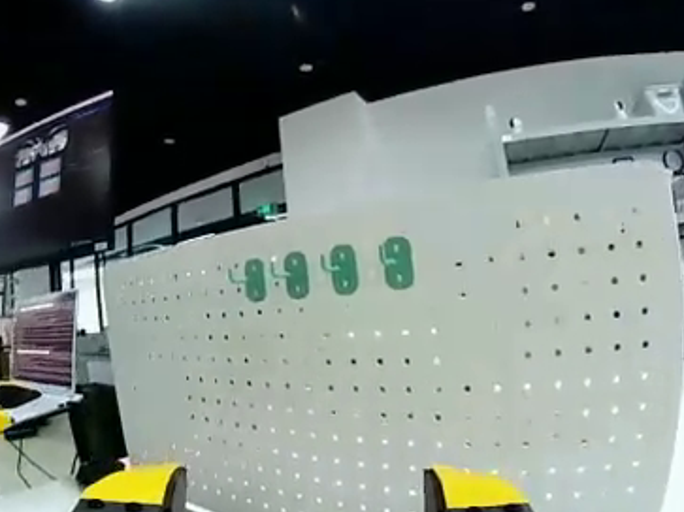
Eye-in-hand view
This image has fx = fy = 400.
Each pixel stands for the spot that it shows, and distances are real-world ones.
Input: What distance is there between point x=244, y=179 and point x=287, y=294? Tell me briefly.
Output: As the crow flies, point x=244, y=179 to point x=287, y=294 is 158 in.
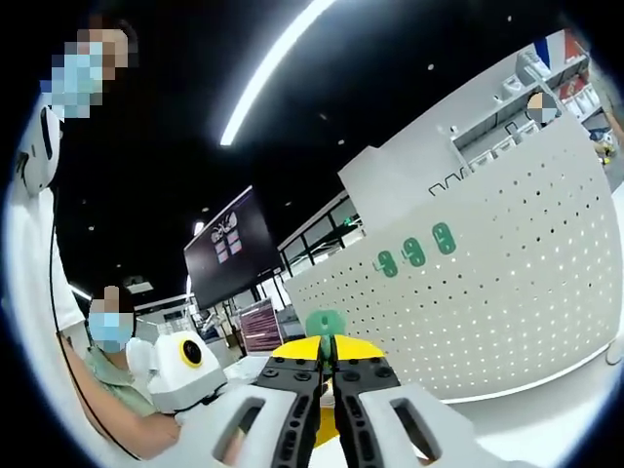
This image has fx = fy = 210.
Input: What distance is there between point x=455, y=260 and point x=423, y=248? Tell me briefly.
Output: As the crow flies, point x=455, y=260 to point x=423, y=248 is 2 in.
